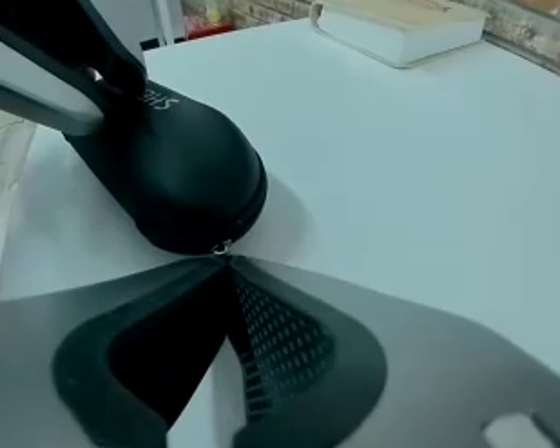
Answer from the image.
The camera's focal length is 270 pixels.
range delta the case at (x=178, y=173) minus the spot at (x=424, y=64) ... -16.2 cm
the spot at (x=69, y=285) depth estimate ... 11.9 cm
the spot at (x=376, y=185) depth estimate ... 16.5 cm
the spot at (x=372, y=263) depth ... 13.7 cm
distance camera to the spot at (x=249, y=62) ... 26.4 cm
